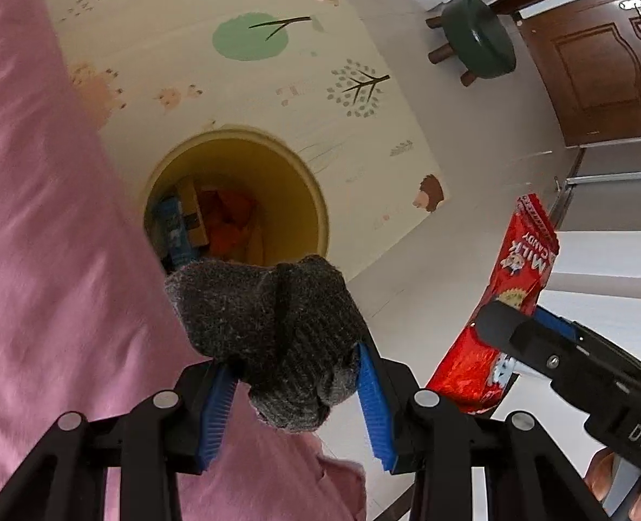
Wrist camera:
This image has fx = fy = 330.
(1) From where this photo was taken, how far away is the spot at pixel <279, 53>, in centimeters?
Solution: 72.7 centimeters.
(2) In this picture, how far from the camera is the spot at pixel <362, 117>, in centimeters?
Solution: 85.5 centimeters.
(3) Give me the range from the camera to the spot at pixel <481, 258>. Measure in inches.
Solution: 46.1 inches.
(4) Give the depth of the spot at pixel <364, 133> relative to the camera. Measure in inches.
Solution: 33.8 inches.
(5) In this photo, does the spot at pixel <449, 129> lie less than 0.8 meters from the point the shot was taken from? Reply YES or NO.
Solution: NO.
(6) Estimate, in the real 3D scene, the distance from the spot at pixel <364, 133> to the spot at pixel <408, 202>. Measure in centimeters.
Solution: 23.7 centimeters.
